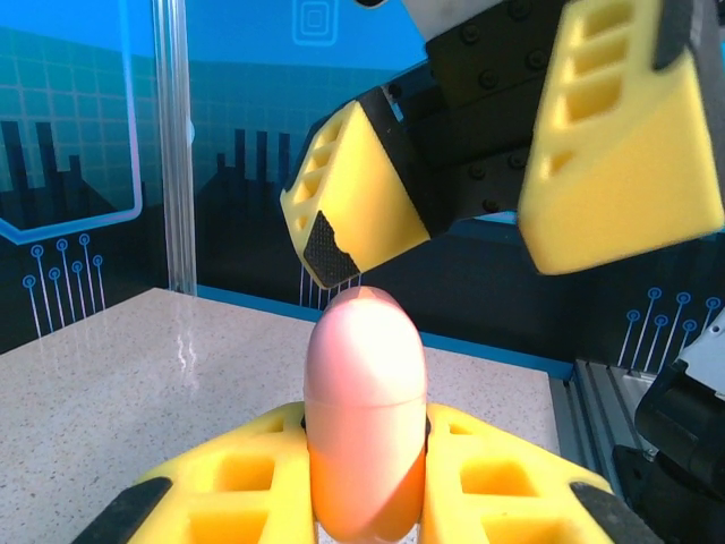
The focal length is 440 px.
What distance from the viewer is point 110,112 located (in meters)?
0.67

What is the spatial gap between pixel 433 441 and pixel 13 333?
712mm

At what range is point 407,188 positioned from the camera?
6.36 inches

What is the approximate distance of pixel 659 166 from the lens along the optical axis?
0.07 metres

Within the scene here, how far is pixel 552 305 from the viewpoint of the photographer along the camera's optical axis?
678 mm

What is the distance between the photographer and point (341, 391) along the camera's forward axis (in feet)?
0.22

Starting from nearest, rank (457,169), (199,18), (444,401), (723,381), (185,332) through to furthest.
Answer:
1. (457,169)
2. (723,381)
3. (444,401)
4. (185,332)
5. (199,18)

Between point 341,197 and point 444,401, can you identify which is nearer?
point 341,197

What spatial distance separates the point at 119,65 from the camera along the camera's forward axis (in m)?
0.67

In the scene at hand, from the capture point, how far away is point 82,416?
0.47 m

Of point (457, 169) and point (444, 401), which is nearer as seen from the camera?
point (457, 169)

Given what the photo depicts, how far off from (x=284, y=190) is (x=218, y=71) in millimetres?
703

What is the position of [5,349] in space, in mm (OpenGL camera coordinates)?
(-478, -105, -584)

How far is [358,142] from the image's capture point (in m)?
0.14

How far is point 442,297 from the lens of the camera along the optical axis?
0.73 m

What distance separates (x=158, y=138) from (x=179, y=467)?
32.43 inches

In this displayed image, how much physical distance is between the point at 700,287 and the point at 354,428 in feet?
2.36

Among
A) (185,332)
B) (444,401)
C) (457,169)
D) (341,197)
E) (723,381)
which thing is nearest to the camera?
(341,197)

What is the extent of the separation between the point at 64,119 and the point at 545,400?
2.488 ft

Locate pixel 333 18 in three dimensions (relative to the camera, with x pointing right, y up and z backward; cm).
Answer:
(-4.4, 38.2, -66.2)

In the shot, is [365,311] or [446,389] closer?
[365,311]

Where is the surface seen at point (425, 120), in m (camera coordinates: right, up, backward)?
(0.024, 0.057, -0.165)

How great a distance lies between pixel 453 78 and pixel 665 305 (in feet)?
2.09
